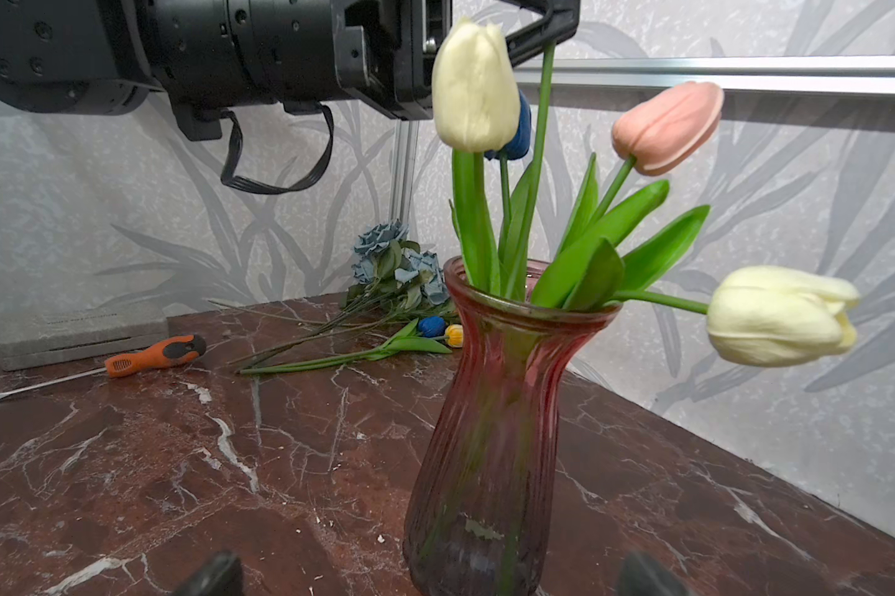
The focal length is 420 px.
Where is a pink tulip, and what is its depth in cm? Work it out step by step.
Location: (670, 124)
Edges: (653, 97), (691, 153)
Apparent size = √((691 − 653)² + (153 − 97)²) = 68 px
Real size ≈ 3.0 cm
Distance = focal length × real size / apparent size = 420 × 3.0 / 68 = 18.5 cm
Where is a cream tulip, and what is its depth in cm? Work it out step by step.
Location: (778, 321)
Edges: (778, 366), (785, 268)
Apparent size = √((785 − 778)² + (366 − 268)²) = 98 px
Real size ≈ 3.4 cm
Distance = focal length × real size / apparent size = 420 × 3.4 / 98 = 14.6 cm
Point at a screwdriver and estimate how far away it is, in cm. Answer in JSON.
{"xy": [173, 352], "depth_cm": 49.7}
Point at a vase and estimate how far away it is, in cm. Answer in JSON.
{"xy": [480, 510], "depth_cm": 25.2}
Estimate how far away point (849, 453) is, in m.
0.47
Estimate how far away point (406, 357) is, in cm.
61.1
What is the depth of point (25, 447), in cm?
36.6
